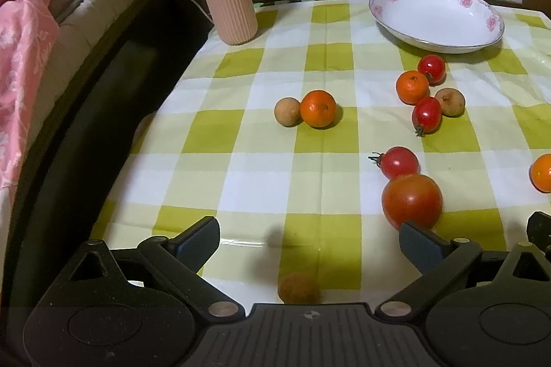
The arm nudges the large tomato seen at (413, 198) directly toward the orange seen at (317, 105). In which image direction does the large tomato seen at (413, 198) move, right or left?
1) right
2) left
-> 2) left
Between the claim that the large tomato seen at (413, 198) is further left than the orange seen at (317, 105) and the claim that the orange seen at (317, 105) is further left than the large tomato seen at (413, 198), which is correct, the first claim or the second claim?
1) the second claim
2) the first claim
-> 1) the second claim
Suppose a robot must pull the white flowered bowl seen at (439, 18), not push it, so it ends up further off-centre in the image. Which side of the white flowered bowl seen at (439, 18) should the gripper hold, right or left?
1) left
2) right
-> 2) right
